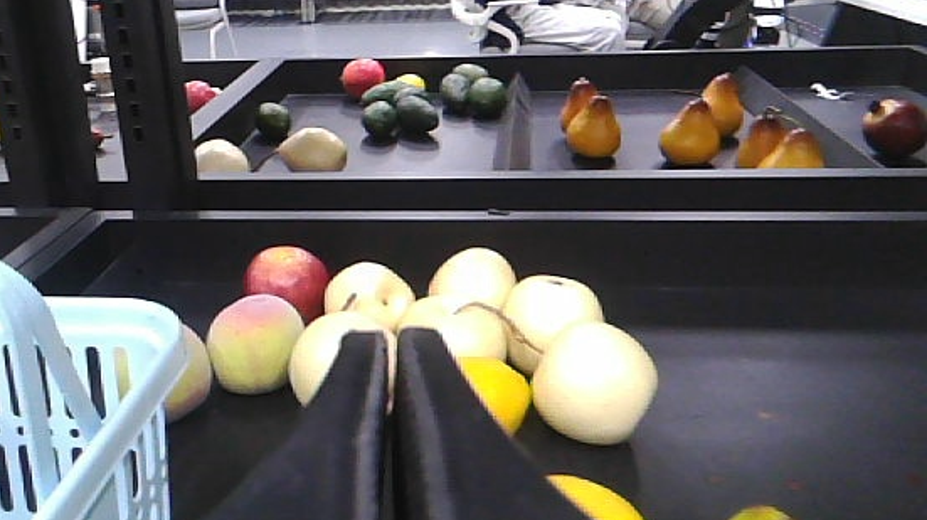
(1) What forward distance along the tool axis separates the fingertips from the basket handle? Measure in cm.
Solution: 17 centimetres.
(2) With respect to the gripper, is the basket handle located on the left or on the right?
Solution: Left.
